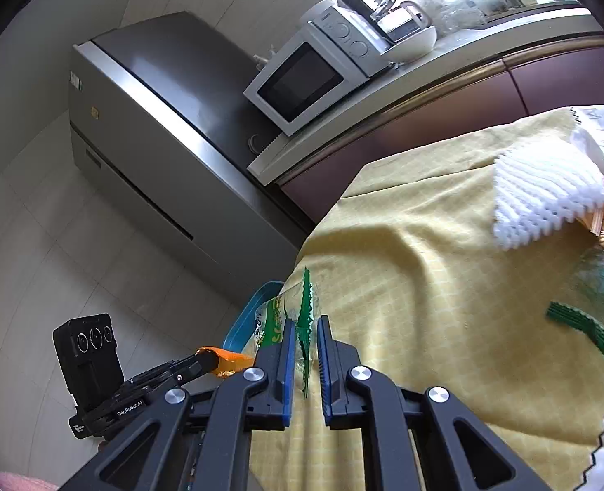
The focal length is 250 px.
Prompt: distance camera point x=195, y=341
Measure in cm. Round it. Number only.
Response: 137

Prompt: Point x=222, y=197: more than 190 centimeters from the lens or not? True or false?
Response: False.

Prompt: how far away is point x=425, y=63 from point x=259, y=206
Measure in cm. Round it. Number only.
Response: 62

